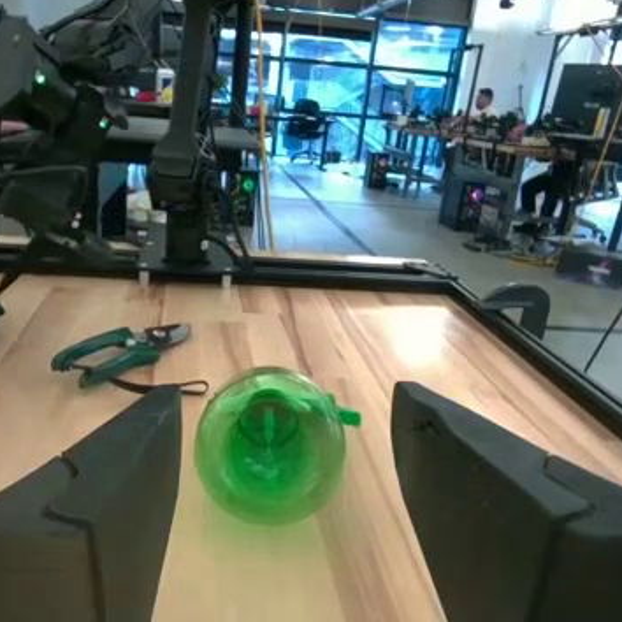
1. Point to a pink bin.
I can't find the pink bin in this picture.
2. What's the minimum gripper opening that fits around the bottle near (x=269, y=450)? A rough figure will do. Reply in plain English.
Edge to edge, the bottle near (x=269, y=450) spans 86 mm.
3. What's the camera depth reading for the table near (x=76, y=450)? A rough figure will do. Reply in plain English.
The table near (x=76, y=450) is at a depth of 75 mm.
